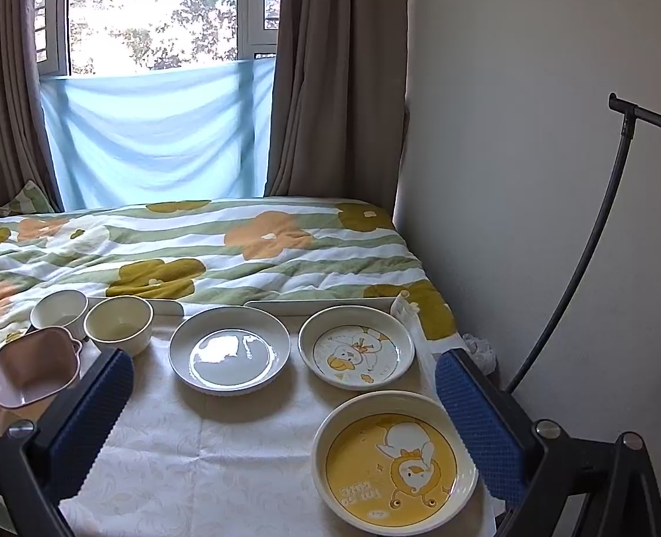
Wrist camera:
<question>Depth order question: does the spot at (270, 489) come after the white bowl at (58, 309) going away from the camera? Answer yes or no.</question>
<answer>no</answer>
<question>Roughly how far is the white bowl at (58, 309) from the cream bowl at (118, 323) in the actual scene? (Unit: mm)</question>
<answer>137</answer>
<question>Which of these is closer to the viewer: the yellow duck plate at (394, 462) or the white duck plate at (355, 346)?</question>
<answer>yellow duck plate</answer>
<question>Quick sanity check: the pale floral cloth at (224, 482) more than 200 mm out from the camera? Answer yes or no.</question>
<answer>yes</answer>
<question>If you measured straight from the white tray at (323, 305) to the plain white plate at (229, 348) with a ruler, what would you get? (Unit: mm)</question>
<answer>180</answer>
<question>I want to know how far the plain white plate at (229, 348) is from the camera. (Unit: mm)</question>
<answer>541</answer>
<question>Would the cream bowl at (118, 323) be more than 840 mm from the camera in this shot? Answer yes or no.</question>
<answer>no</answer>
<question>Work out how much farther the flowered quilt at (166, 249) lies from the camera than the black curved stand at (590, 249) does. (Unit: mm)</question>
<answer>640</answer>
